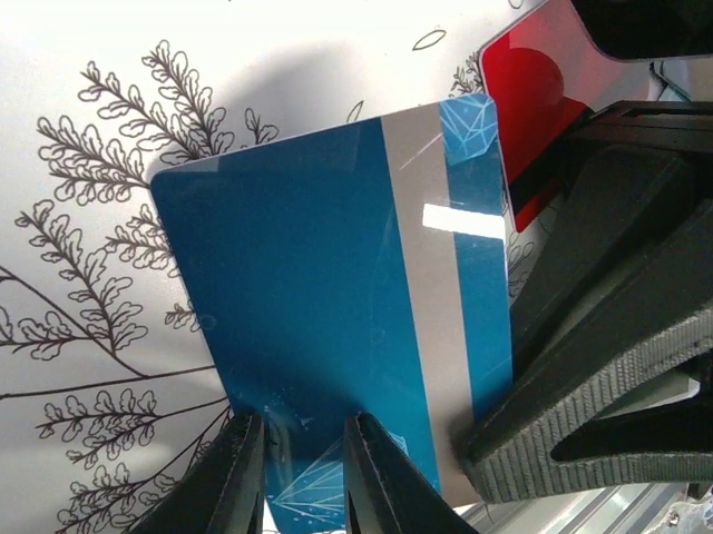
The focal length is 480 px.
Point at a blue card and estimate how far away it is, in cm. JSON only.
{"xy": [334, 225], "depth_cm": 7.7}
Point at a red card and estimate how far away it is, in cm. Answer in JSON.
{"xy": [552, 78], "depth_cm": 13.2}
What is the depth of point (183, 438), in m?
0.09
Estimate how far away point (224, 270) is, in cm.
7.9
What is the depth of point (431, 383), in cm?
8.9
